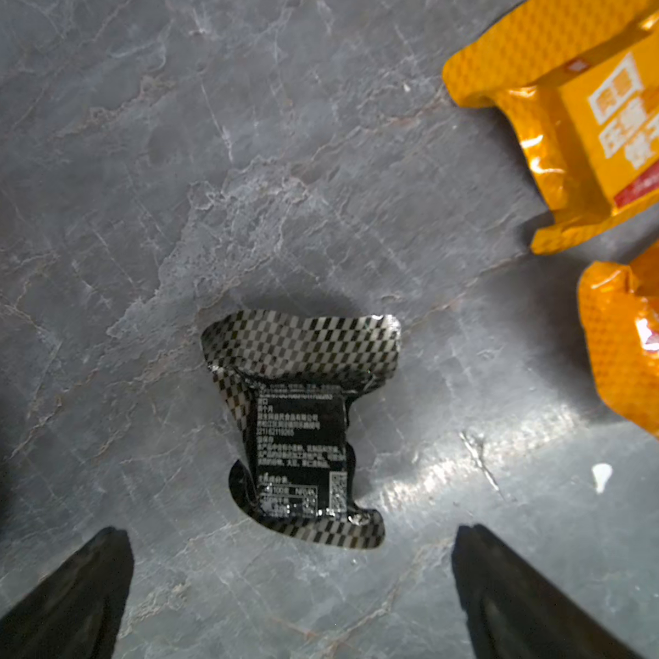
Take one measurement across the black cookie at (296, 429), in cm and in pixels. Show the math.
Physical size ≈ 7.6 cm
Edge pixels: (292, 536), (301, 317)
Size in pixels = √((301 - 292)² + (536 - 317)²) = 219 px
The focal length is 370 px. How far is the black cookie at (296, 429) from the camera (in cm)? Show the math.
Depth = focal length × physical size / size in pixels = 370 × 7.6 / 219 = 12.8 cm
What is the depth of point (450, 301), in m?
0.137
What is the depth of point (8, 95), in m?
0.147
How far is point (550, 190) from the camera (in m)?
0.126
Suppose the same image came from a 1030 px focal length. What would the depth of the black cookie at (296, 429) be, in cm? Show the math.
Depth = focal length × physical size / size in pixels = 1030 × 7.6 / 219 = 35.7 cm
